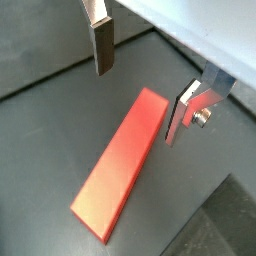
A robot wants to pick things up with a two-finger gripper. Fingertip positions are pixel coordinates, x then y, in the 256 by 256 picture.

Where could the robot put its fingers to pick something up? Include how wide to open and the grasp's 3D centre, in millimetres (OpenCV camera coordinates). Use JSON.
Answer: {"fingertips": [[107, 141], [150, 173]], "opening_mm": 62, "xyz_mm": [4, 26, 195]}

